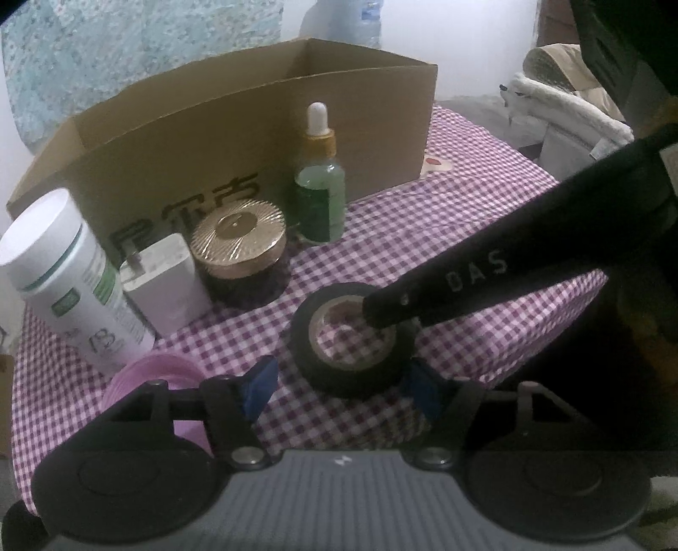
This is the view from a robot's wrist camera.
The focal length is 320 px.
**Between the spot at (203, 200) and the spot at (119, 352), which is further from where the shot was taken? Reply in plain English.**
Of the spot at (119, 352) and the spot at (203, 200), the one with the larger depth is the spot at (203, 200).

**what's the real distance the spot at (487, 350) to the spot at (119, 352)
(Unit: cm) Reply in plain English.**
Between the spot at (487, 350) and the spot at (119, 352), the distance is 21.7 cm.

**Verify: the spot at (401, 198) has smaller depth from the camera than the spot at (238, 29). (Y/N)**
Y

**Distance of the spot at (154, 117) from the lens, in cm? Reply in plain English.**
From the viewpoint of this photo, the spot at (154, 117) is 28.1 cm away.

